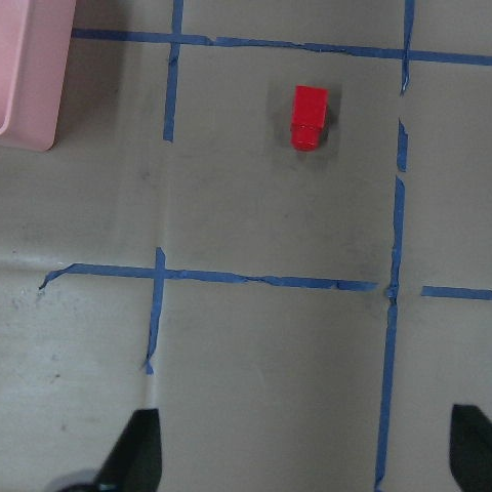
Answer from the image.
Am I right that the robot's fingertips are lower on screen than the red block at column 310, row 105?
yes

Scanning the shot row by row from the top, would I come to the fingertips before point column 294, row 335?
no

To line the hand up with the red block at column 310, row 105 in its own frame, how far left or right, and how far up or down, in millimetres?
right 27 millimetres, up 158 millimetres

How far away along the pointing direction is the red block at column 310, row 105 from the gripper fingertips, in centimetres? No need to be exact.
roughly 31 centimetres

